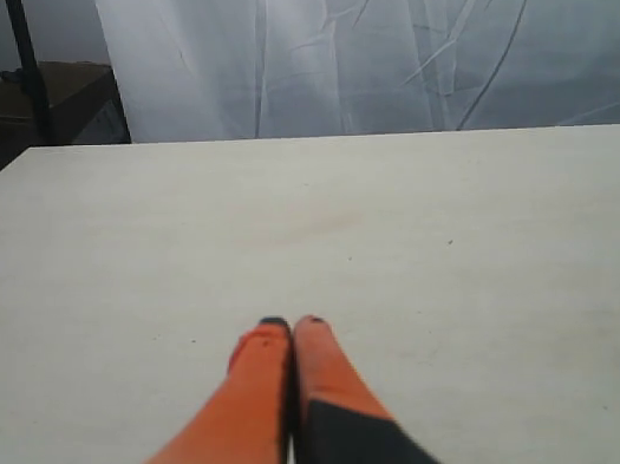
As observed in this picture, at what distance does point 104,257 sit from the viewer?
20.03 inches

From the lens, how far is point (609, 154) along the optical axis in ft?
2.055

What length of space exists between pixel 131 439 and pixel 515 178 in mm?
431

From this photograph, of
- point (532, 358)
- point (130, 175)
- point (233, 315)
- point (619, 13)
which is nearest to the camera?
point (532, 358)

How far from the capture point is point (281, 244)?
20.12 inches

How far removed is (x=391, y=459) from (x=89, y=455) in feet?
1.036

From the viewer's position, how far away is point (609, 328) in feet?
1.322

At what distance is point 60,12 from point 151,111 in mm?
270

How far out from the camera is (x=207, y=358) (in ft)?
1.308

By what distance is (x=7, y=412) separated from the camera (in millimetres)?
369

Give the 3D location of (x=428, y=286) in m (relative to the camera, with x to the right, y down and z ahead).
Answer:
(0.090, 0.041, 0.451)

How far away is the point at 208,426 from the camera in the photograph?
77mm

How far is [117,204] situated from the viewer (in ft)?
1.944

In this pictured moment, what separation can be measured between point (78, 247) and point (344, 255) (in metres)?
0.242

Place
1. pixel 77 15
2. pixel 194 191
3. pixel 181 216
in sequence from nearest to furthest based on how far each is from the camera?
pixel 181 216 < pixel 194 191 < pixel 77 15

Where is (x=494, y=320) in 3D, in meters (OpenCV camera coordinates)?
(0.128, 0.061, 0.415)

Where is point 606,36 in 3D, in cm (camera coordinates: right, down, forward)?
(38.9, -25.8, 77.4)

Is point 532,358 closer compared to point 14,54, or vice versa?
point 532,358

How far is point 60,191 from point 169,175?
11.7 centimetres

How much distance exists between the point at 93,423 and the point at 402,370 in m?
0.194

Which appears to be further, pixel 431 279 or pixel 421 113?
pixel 421 113

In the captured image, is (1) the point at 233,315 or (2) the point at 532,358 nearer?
(2) the point at 532,358

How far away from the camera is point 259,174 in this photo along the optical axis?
0.634m
